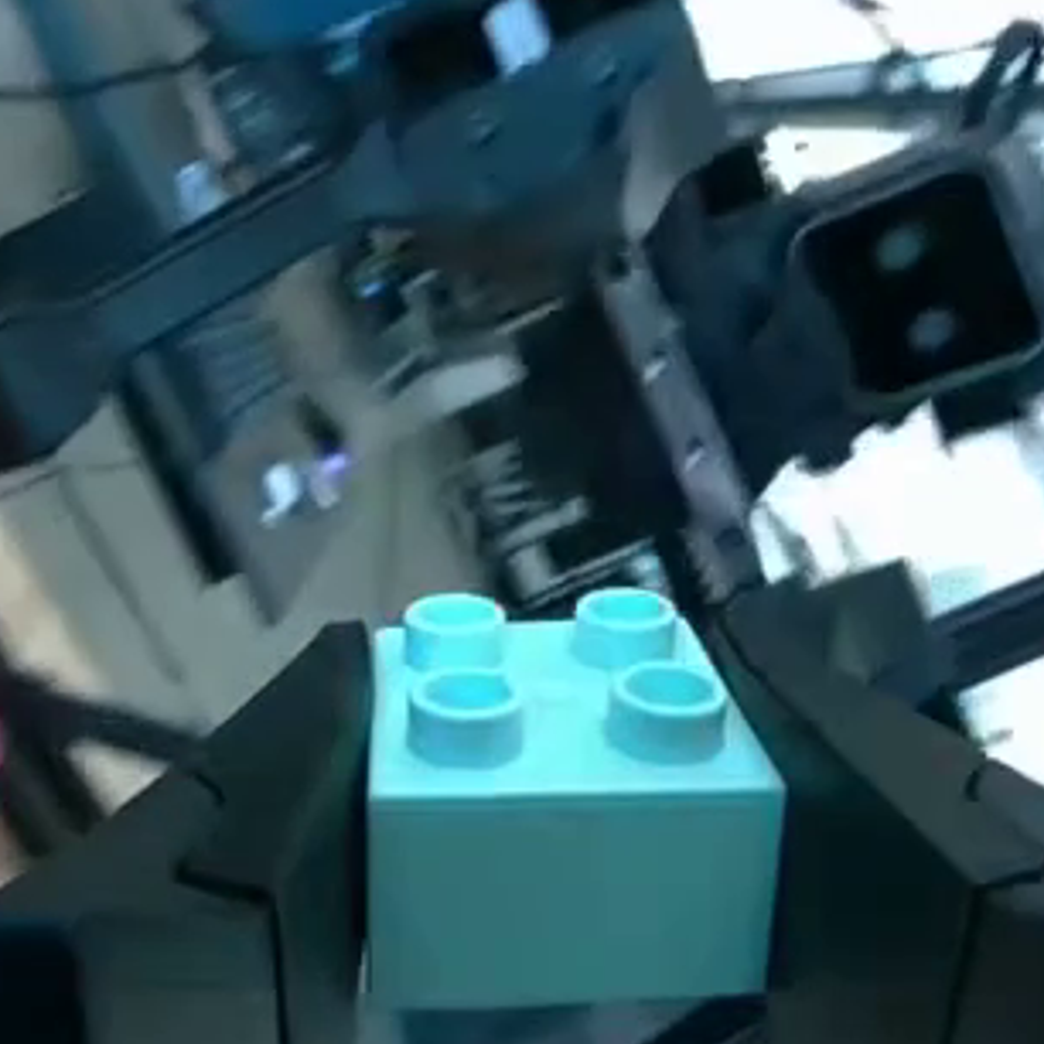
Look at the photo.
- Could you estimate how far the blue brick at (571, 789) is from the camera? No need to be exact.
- 8 centimeters
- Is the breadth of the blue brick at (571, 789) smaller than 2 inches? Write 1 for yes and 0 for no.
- 1
